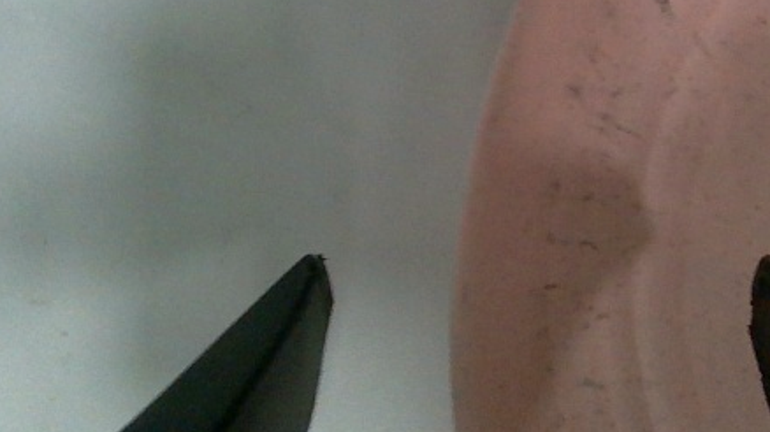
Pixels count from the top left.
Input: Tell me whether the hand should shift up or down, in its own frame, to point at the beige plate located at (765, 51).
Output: Up.
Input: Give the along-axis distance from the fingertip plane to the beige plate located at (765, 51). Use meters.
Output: 0.028 meters.
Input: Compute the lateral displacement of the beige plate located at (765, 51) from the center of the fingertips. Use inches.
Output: Right 1.6 inches.
